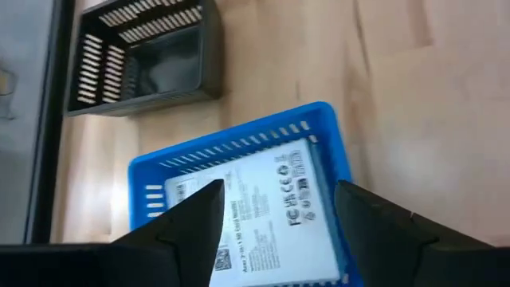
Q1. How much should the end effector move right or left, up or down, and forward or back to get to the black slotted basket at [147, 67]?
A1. Left by 5.1 in, then up by 1.6 in, then forward by 7.7 in

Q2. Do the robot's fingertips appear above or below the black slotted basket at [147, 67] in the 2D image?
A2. Below

